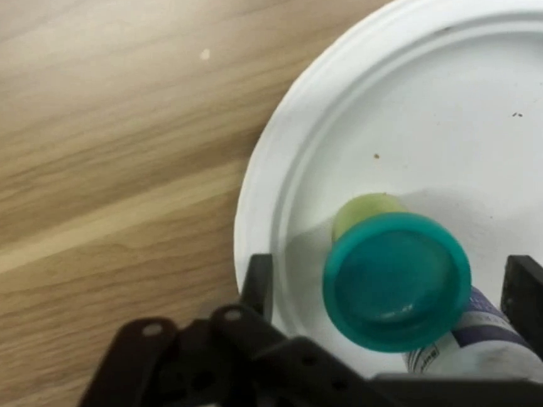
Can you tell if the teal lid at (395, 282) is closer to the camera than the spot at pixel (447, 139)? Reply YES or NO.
YES
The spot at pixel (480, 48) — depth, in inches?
around 6.8 inches
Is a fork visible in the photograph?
No, it is not.
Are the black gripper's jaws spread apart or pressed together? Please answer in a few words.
Spread apart
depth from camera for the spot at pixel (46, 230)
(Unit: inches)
around 8.3 inches
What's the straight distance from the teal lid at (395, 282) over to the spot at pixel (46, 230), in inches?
around 6.0 inches
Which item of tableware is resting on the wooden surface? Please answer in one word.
Plate
